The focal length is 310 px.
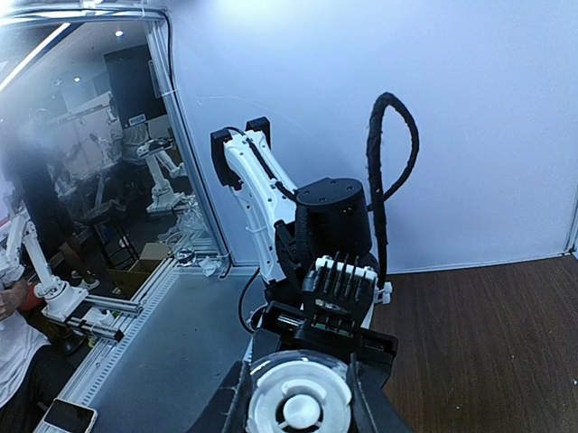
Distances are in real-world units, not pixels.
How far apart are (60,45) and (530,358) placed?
4848 millimetres

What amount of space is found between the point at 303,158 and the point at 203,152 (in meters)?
0.256

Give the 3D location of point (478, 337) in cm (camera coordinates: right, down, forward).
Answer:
(36.2, 24.2, 49.3)

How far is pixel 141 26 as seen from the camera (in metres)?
0.625

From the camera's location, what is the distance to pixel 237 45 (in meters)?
0.590

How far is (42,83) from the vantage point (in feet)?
8.346

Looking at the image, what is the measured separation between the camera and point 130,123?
2.448ft

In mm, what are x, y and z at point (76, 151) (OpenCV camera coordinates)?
(-2453, -718, 2816)

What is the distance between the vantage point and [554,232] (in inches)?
24.51

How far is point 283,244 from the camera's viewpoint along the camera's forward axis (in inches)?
13.06

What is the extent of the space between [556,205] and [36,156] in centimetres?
374.0

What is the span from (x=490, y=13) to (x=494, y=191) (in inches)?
16.00

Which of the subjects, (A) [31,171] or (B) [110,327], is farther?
(A) [31,171]

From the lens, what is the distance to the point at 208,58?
616 millimetres

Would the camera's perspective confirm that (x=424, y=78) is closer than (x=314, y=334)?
No

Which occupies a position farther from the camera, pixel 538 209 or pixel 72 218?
pixel 72 218

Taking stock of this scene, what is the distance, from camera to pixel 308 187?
0.937 ft
